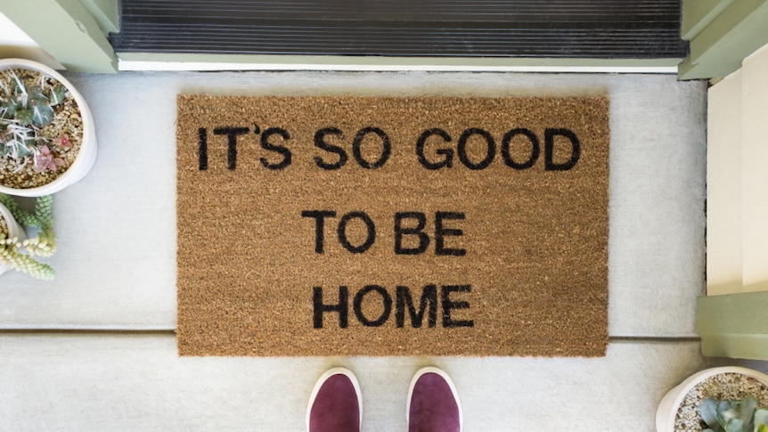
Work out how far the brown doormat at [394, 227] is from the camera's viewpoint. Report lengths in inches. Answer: 46.3 in
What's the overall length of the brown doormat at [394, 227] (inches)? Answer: 29.5 in
